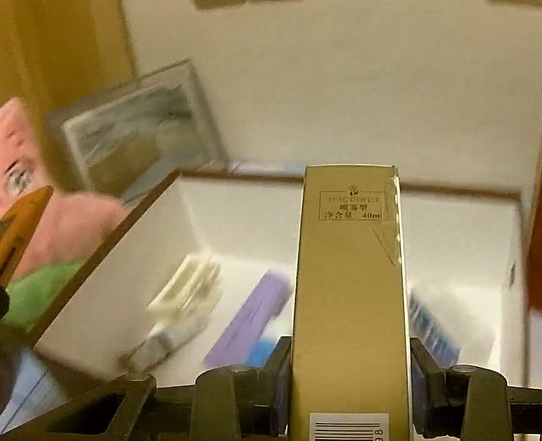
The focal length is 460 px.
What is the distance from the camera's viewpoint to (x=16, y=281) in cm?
43.2

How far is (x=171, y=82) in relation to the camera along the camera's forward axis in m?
0.63

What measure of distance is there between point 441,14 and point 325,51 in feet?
0.51

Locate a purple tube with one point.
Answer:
(252, 320)

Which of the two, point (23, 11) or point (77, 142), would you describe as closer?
point (23, 11)

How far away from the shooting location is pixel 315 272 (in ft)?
0.44

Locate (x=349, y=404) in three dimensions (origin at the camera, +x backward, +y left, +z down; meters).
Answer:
(-0.111, -0.019, 0.047)

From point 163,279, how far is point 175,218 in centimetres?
6.6

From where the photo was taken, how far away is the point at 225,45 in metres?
0.62

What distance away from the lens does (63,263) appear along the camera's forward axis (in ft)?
1.50

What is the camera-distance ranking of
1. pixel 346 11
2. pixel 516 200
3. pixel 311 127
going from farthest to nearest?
pixel 311 127
pixel 346 11
pixel 516 200

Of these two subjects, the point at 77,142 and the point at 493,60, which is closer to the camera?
the point at 493,60

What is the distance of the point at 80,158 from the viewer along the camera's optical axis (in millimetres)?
587

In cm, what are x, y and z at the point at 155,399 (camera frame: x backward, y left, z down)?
(-8.7, 2.4, 3.5)

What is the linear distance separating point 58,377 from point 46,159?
34.2 cm

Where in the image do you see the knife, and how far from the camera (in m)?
(9, 245), 0.231 m

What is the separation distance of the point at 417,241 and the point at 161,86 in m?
0.42

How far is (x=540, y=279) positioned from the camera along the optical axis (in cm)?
35.8

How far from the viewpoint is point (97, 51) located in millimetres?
625

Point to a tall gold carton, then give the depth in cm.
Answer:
(349,305), 12.7 cm
